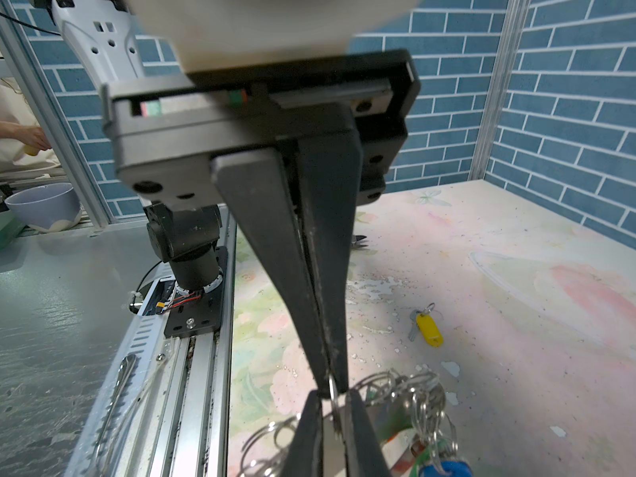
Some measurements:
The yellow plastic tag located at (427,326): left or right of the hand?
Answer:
Right, that's it.
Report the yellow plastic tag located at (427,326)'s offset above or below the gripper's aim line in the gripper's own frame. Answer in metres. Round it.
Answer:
Move the gripper 0.16 m down.
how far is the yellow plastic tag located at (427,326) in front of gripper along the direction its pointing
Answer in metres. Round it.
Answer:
Looks like 0.21 m.
